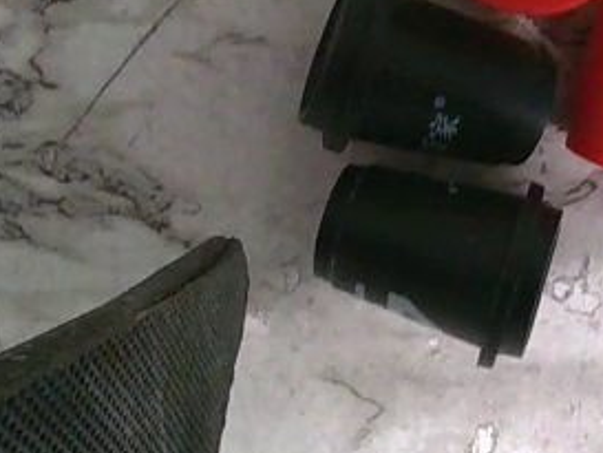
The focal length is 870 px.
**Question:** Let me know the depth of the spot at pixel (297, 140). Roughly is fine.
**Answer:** About 184 millimetres.

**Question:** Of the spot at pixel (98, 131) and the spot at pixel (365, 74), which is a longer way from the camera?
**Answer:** The spot at pixel (98, 131).

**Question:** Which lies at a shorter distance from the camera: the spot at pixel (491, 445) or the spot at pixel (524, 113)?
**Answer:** The spot at pixel (524, 113).

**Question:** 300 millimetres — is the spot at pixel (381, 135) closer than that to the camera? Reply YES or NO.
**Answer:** YES.

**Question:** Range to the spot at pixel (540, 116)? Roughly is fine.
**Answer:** About 156 millimetres.

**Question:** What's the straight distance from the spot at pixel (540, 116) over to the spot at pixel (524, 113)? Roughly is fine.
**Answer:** About 3 millimetres.

